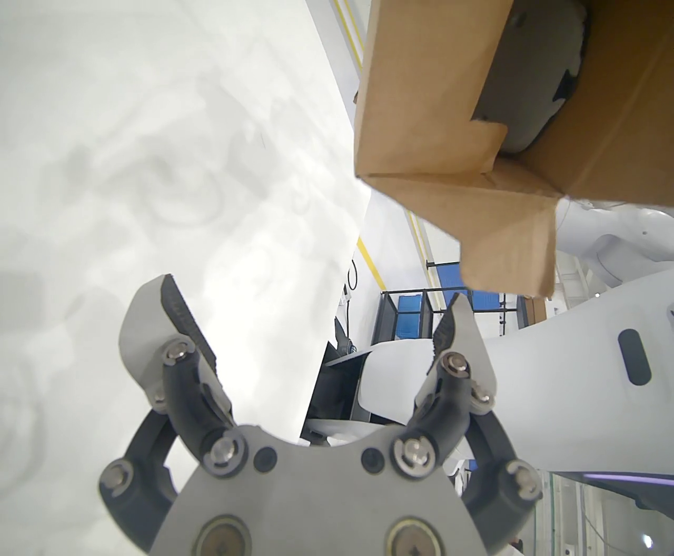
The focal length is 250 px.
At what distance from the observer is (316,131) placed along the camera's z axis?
1.496ft

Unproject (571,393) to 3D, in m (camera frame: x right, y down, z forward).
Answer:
(0.323, 0.144, 0.303)

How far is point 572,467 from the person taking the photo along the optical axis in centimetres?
29.4

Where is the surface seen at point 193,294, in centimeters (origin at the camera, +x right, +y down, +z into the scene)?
(-12.1, 1.1, 23.5)

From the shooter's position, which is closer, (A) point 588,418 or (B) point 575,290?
(A) point 588,418

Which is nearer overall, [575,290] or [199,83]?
[199,83]

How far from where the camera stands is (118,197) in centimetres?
18.5

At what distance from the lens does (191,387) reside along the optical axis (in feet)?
0.221

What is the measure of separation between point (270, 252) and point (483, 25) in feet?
0.972

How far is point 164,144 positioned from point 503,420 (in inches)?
21.79

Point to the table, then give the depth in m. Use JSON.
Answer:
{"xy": [132, 157], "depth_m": 0.194}

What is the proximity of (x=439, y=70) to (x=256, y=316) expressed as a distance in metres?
0.281

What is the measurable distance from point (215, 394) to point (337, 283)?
0.428 meters

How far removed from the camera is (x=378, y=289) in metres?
2.334

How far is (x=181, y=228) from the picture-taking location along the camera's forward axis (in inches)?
8.98

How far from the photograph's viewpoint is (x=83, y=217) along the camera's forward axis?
0.166 metres

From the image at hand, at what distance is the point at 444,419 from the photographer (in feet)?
0.216

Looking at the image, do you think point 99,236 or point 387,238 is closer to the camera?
point 99,236
